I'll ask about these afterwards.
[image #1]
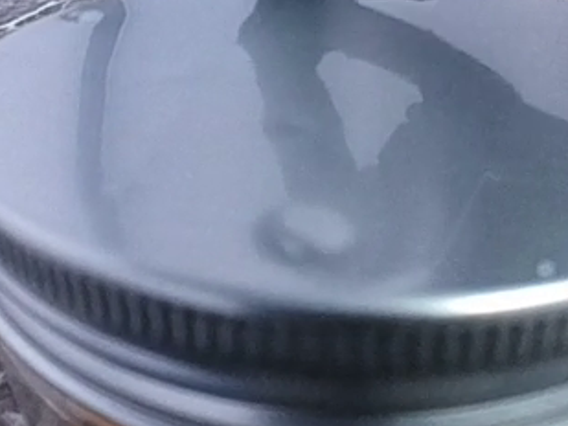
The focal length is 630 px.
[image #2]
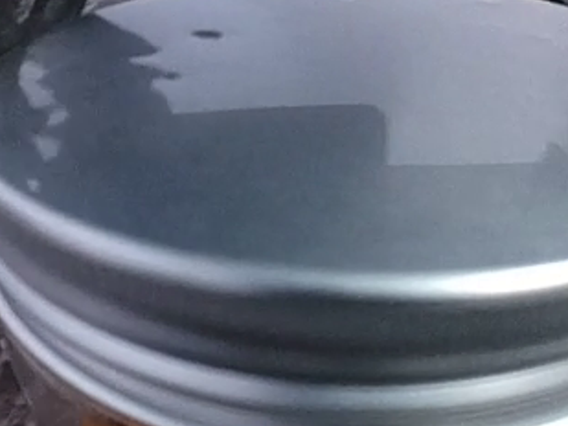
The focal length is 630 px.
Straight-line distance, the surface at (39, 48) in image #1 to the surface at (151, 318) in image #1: 4.2 centimetres.
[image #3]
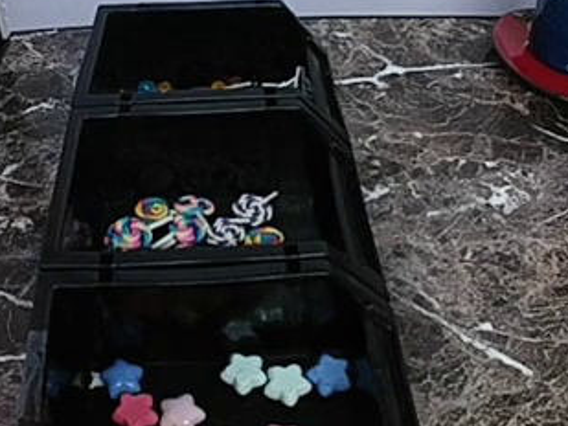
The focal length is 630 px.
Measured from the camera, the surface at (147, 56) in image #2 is 6.7 centimetres away.
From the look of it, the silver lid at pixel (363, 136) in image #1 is 5.0 centimetres from the camera.
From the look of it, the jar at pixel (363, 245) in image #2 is 3.9 centimetres from the camera.
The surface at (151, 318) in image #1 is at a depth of 3.9 centimetres.
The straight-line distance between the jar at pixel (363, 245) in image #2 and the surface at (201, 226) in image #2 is 1.0 centimetres.
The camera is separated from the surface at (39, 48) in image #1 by 6.6 centimetres.
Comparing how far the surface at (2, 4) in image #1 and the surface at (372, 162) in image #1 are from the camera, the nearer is the surface at (372, 162) in image #1.
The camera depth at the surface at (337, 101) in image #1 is 5.5 centimetres.
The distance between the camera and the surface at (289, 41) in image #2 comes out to 7.0 centimetres.
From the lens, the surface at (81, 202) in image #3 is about 35.2 centimetres away.
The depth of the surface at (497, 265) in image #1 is 3.7 centimetres.
